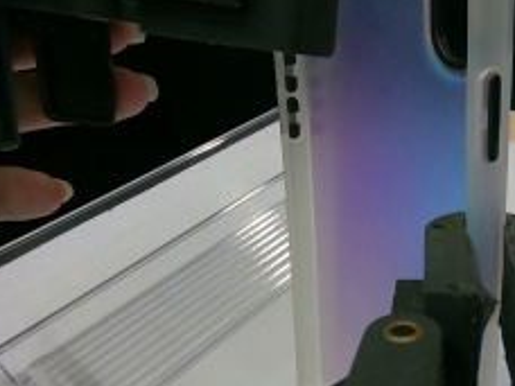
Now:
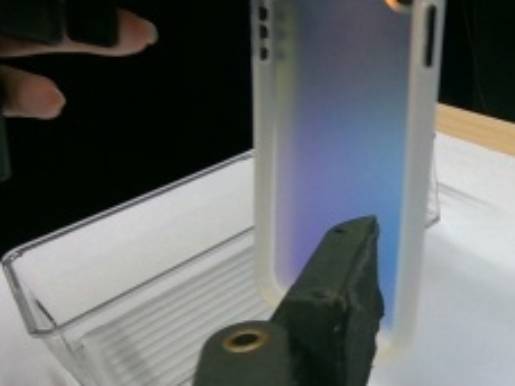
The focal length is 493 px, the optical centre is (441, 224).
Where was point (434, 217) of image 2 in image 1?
hidden
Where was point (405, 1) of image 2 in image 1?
moved
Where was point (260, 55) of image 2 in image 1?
moved
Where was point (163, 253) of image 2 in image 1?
[109, 272]
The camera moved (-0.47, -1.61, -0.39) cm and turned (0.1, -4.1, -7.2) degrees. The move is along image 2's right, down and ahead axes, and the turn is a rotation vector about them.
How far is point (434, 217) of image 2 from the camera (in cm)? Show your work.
Same point in image 1: hidden, so can't triangulate
Depth ≈ 39.3 cm
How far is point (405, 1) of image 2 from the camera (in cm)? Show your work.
Same point in image 1: it moved, so can't triangulate
Depth ≈ 15.0 cm
